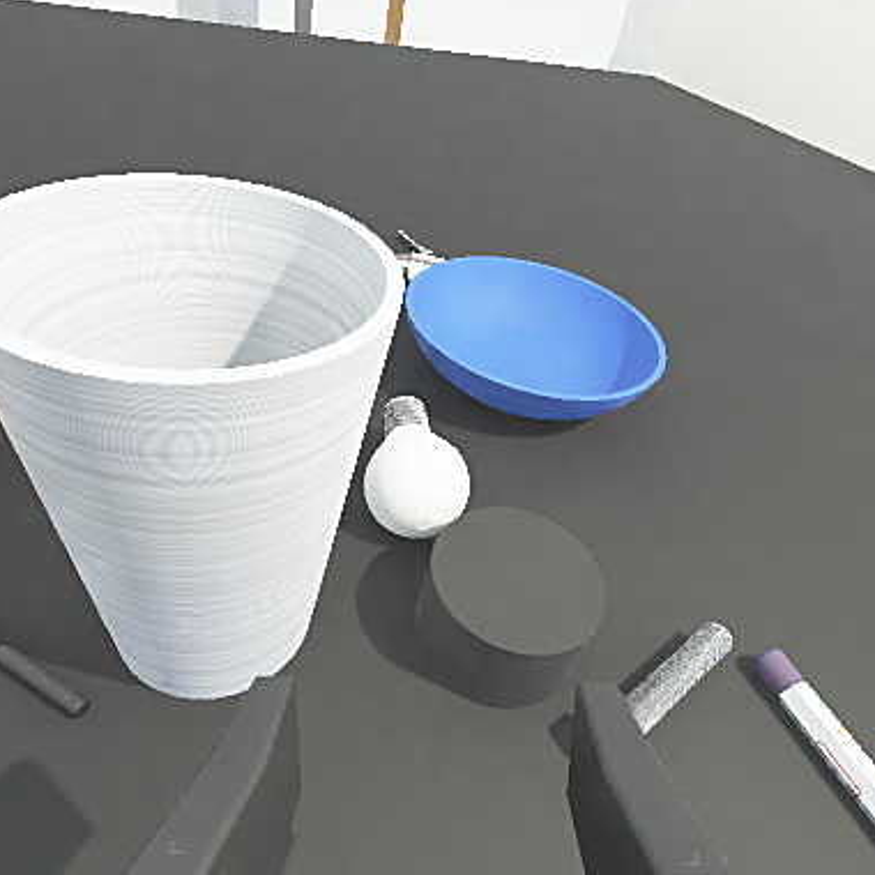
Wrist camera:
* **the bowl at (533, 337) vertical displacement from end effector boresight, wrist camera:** 23mm up
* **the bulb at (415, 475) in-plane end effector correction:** 7mm left and 1mm up
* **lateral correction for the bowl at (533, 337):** right
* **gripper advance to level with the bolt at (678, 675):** 78mm
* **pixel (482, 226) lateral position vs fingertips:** 29mm right
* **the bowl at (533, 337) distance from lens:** 325mm
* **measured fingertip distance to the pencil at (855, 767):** 146mm
